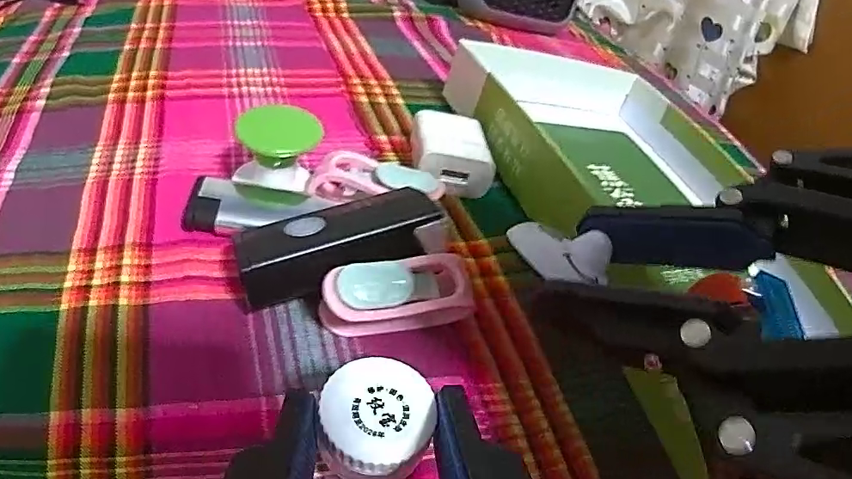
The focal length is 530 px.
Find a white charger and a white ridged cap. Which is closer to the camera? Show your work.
White charger: pixel (450, 149), depth ≈ 22.0 cm
White ridged cap: pixel (378, 413), depth ≈ 11.3 cm
Comparison: 11.3 < 22.0
Answer: white ridged cap
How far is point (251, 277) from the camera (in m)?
0.15
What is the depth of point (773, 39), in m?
0.75
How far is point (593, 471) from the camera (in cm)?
14.6
